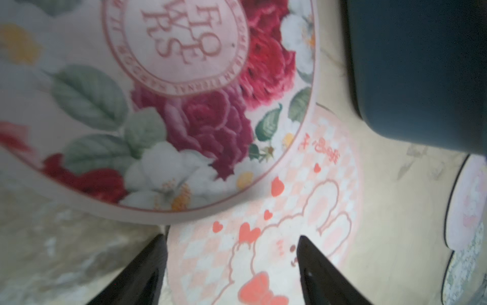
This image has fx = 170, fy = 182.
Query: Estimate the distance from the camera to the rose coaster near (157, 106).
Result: Around 7.5 centimeters
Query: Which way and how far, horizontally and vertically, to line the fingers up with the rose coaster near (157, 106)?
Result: Left 3.6 centimeters and up 7.0 centimeters
